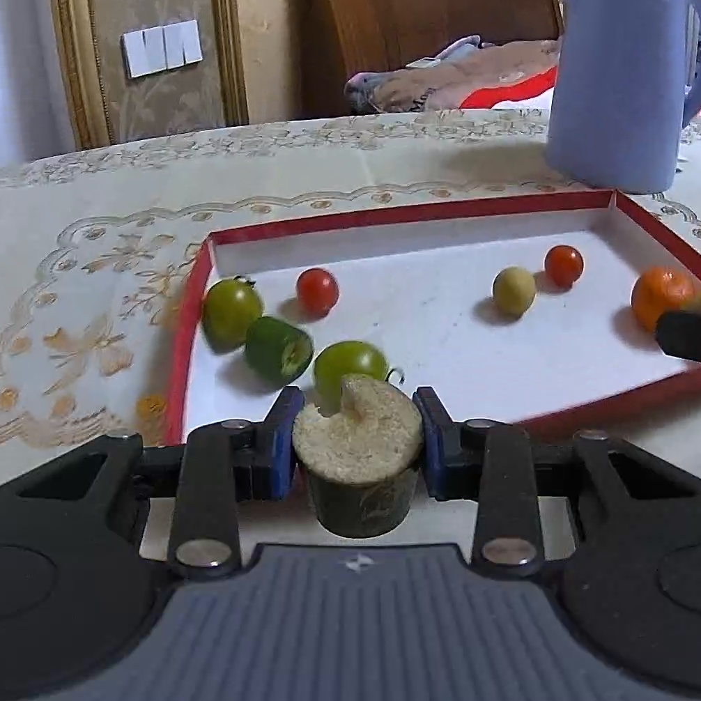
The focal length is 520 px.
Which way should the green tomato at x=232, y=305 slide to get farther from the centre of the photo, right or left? left
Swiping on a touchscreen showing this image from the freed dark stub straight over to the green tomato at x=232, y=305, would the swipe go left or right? left
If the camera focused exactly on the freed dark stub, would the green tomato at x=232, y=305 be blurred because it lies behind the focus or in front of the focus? behind the focus
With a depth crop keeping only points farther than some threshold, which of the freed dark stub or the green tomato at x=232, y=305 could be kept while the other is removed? the green tomato
